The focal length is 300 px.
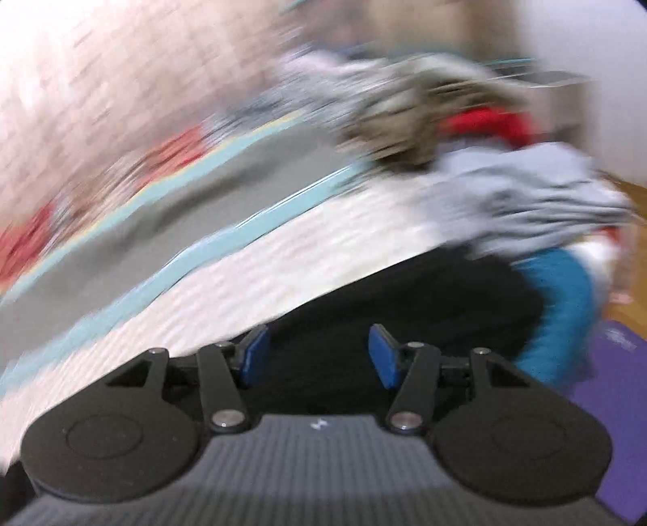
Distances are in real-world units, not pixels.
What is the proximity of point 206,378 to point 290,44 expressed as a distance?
1576mm

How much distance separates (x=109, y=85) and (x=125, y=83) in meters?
0.081

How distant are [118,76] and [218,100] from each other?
535 mm

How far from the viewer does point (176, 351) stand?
1.533 feet

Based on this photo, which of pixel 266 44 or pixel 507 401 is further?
pixel 266 44

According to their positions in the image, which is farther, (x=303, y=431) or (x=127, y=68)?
(x=127, y=68)

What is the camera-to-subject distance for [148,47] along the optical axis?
3.161 ft

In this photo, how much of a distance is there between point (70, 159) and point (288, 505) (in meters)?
1.586

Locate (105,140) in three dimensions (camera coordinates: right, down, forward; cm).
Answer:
(-99.1, -54.0, 107.1)

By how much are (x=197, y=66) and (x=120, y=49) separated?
16.15 inches

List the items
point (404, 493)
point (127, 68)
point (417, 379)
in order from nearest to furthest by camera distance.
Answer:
point (404, 493) < point (417, 379) < point (127, 68)

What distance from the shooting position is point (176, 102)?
1174mm

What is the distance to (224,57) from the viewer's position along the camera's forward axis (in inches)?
46.22

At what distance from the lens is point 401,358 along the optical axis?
9.1 centimetres

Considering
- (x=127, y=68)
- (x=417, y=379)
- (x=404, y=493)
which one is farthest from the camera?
(x=127, y=68)

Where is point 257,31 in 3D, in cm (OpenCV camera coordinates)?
(-30.0, -111.8, 116.9)

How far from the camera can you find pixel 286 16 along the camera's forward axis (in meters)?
1.165

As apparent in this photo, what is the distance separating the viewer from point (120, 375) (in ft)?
0.224

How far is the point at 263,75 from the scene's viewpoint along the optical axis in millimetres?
1314

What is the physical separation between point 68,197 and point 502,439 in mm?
1641

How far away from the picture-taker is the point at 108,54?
0.877m

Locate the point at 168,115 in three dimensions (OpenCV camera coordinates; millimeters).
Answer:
(-711, -667, 1188)
